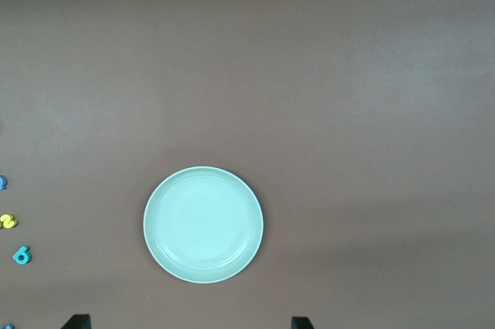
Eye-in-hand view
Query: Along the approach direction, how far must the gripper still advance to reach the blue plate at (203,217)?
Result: The blue plate at (203,217) lies ahead of the gripper tips, along the gripper axis, by 41.7 cm.
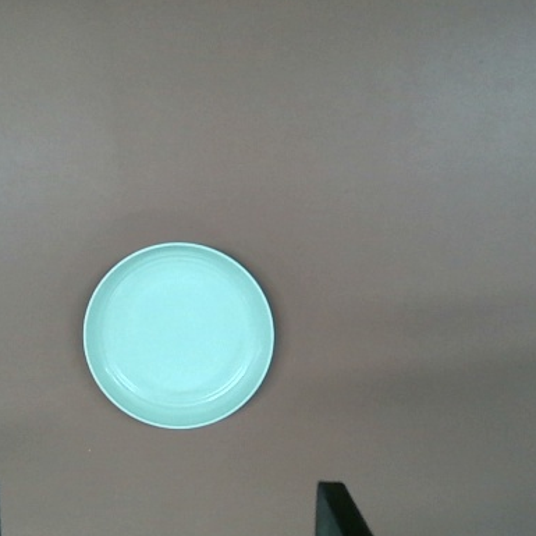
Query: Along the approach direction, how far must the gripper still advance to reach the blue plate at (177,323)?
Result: The blue plate at (177,323) lies ahead of the gripper tips, along the gripper axis, by 41.7 cm.
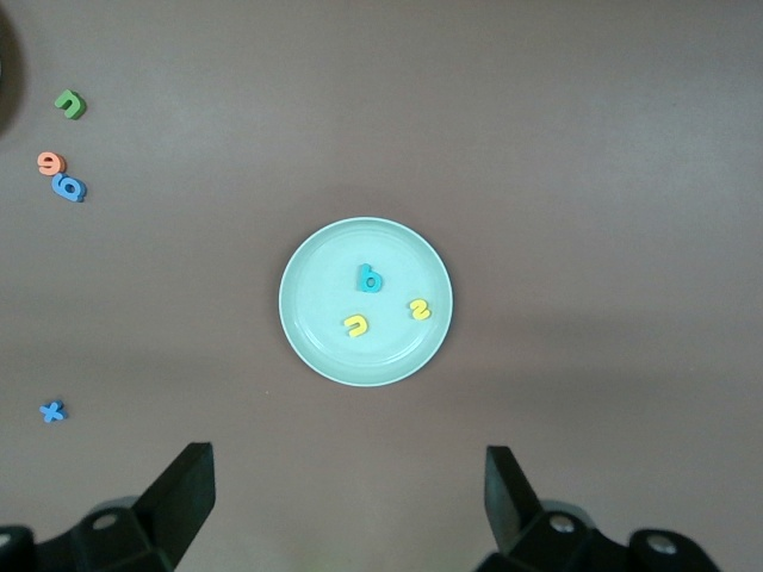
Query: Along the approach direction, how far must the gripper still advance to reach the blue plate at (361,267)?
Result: The blue plate at (361,267) lies ahead of the gripper tips, along the gripper axis, by 38.3 cm.
